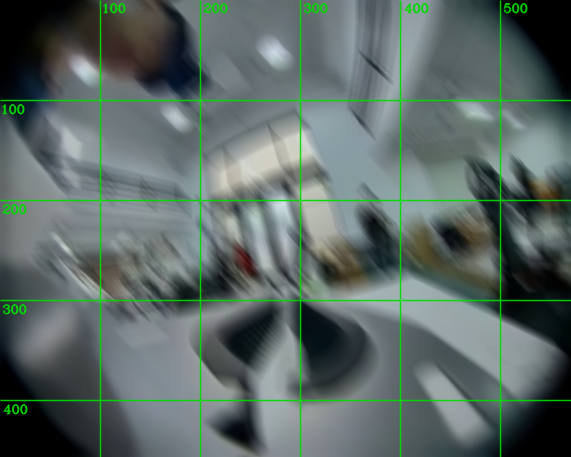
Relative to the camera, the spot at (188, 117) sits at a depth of 8.8ft.
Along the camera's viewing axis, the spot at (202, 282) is 11.1ft out.
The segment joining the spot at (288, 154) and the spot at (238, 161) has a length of 5.5ft.
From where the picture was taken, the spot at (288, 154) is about 11.2ft away.
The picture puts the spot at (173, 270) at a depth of 12.2ft.
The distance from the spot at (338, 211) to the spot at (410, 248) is 5.5ft.
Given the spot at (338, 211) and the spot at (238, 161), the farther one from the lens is the spot at (238, 161).
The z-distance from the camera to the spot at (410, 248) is 6.8ft.
